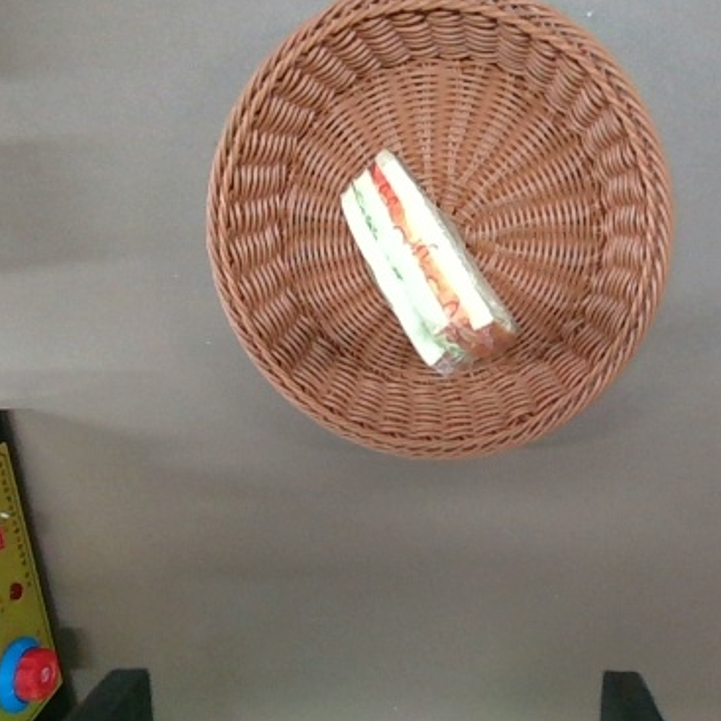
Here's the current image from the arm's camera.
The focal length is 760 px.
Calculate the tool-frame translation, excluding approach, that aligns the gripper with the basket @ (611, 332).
12.8 cm right and 6.4 cm up

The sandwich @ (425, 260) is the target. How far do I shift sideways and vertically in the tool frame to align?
0.6 cm right and 10.8 cm up

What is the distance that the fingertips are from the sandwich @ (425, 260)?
32.6 cm

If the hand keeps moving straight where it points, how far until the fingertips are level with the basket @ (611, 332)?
35.4 cm

